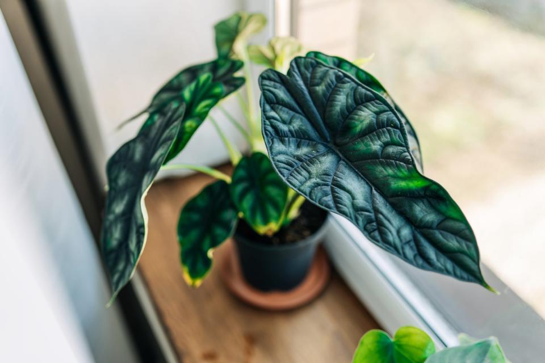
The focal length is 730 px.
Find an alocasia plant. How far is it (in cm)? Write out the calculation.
Position in the image: (300, 162)
Edge pixels: (124, 145), (445, 190)
Size in the image = √((445 - 124)² + (190 - 145)²) = 324 px
Real size ≈ 28.6 cm
Distance = focal length · real size / size in the image = 730 · 28.6 / 324 = 64.4 cm
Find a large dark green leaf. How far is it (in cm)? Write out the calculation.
Position in the image: (361, 166)
Edge pixels: (266, 71), (487, 287)
Size in the image = √((487 - 266)² + (287 - 71)²) = 309 px
Real size ≈ 25.5 cm
Distance = focal length · real size / size in the image = 730 · 25.5 / 309 = 60.2 cm
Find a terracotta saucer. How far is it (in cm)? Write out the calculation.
Position in the image: (275, 297)
Edge pixels: (221, 278), (325, 287)
Size in the image = √((325 - 221)² + (287 - 278)²) = 104 px
Real size ≈ 13.6 cm
Distance = focal length · real size / size in the image = 730 · 13.6 / 104 = 95.5 cm
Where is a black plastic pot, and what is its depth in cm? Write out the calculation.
Position in the image: (277, 260)
Edge pixels: (240, 267), (314, 252)
Size in the image = √((314 - 240)² + (267 - 252)²) = 76 px
Real size ≈ 9.2 cm
Distance = focal length · real size / size in the image = 730 · 9.2 / 76 = 88.4 cm
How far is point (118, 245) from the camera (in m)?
0.715
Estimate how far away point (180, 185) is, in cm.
111.3
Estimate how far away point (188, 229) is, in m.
0.816
